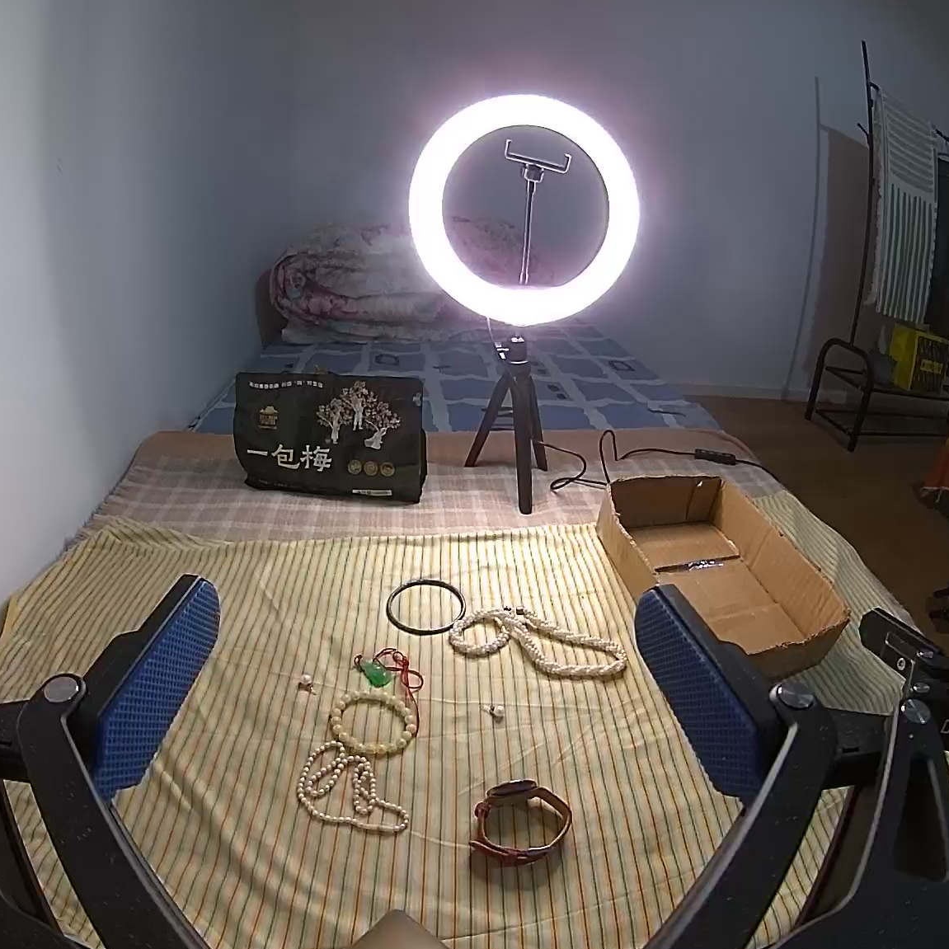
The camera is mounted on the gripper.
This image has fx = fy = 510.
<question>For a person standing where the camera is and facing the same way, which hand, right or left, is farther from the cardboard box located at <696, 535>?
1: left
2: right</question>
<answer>1</answer>
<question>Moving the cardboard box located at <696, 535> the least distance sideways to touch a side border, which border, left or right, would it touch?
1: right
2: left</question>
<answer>1</answer>
